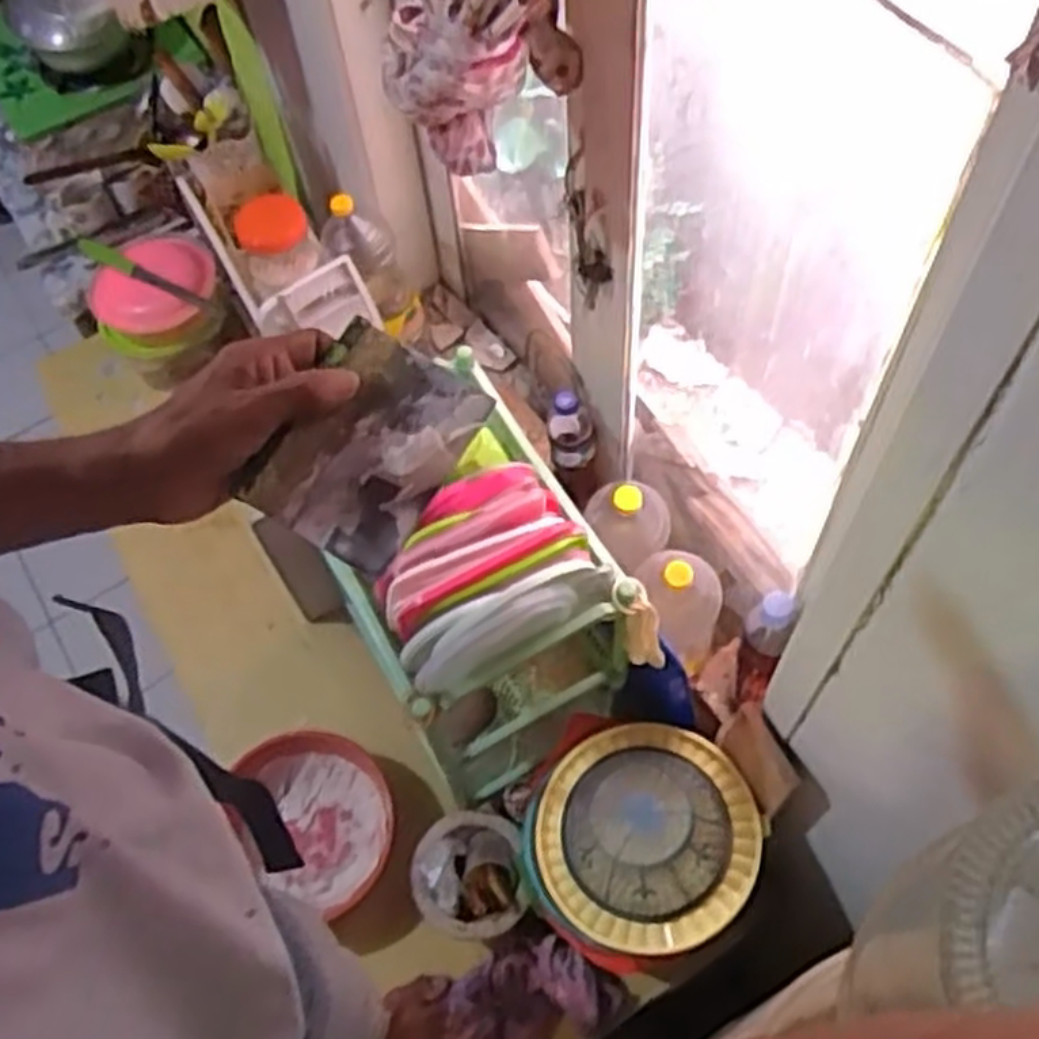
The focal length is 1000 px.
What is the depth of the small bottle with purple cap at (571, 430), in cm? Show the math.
Endpoints: (564, 390), (577, 470)
True size ~ 11.0 cm
Size in pixels = sqrt((577 - 564)**2 + (470 - 390)**2) = 81 px
Depth = focal length * true size / size in pixels = 1000 * 11.0 / 81 = 135.8 cm
